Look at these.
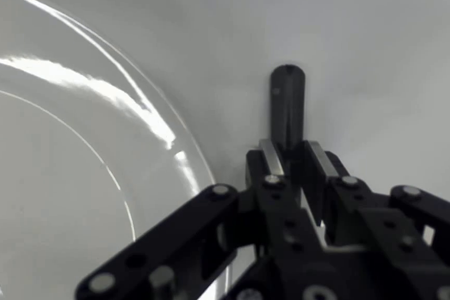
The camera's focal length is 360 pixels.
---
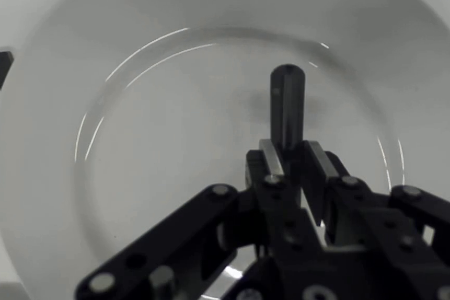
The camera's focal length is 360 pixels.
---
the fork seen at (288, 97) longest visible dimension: 3.9cm
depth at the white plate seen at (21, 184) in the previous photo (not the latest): 18.1cm
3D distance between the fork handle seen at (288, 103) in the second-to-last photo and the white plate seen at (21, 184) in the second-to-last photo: 13.8cm
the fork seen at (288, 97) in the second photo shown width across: 1.5cm
